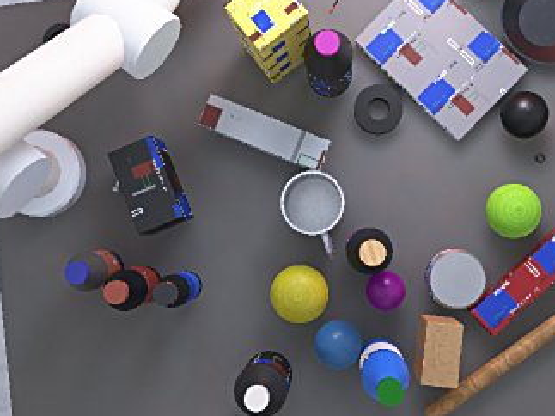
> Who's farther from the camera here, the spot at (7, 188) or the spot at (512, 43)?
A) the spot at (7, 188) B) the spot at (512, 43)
B)
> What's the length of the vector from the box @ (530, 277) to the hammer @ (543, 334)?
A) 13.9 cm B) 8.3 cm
B)
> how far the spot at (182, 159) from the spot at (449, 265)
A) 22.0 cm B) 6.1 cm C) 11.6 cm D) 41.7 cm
D)
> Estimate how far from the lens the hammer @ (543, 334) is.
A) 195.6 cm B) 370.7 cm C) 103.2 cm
C)
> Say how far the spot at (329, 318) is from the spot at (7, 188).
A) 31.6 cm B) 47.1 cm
B)
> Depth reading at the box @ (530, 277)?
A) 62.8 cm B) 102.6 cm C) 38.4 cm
B)
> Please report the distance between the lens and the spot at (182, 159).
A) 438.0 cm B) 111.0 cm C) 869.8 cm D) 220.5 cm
B)
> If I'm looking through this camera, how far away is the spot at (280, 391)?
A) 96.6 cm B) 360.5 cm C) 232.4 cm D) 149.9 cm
A)
